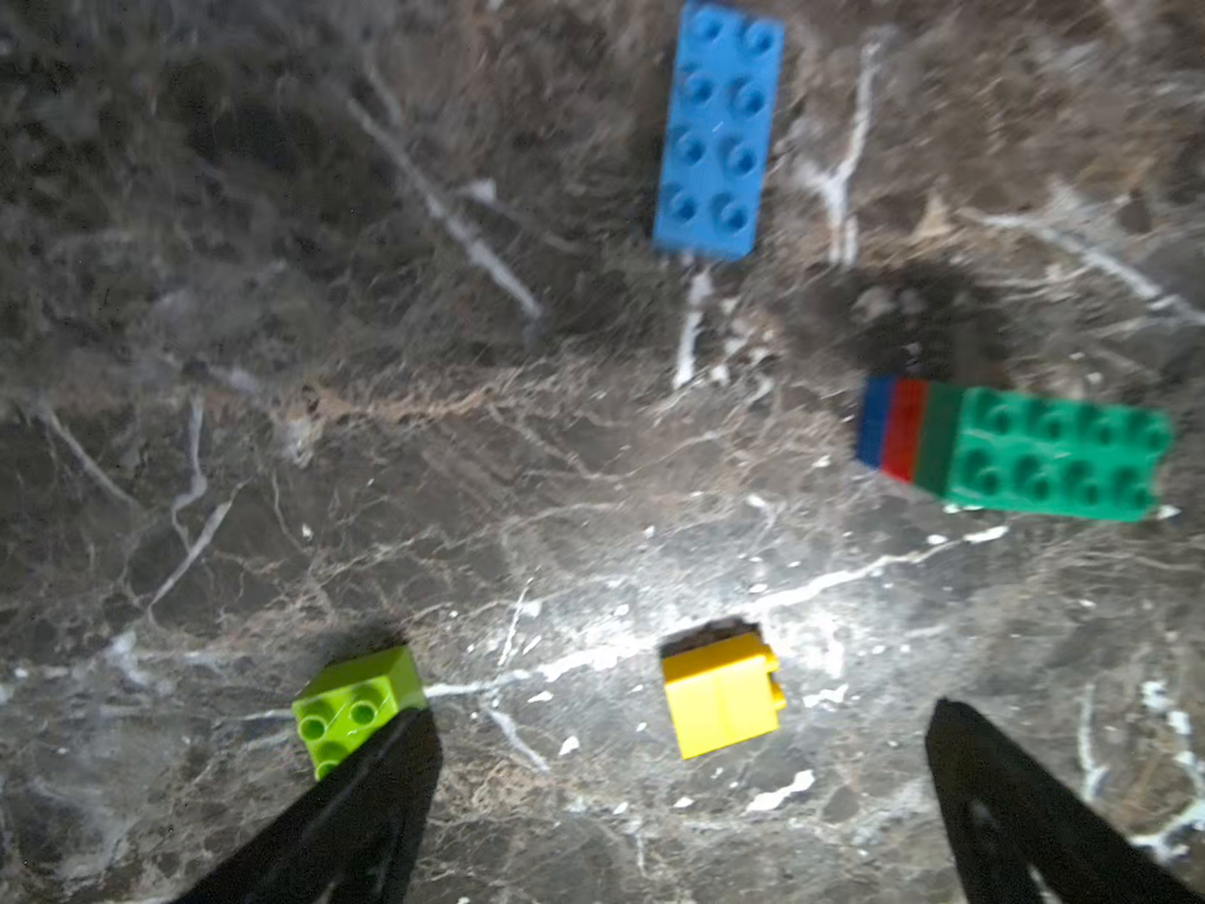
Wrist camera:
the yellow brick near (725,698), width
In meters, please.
0.039
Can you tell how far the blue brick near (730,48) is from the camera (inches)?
6.0
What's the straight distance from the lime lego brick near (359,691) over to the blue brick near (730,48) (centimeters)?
22.6
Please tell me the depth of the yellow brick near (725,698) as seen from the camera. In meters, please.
0.190
